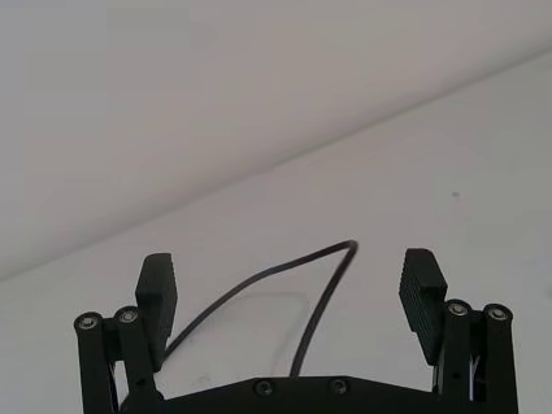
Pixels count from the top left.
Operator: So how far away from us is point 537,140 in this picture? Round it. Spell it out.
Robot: Forty-six centimetres
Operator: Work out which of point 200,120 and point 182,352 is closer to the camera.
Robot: Point 182,352
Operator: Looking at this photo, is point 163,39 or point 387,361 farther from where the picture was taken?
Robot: Point 163,39
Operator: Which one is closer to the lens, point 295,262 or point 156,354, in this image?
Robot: Point 156,354
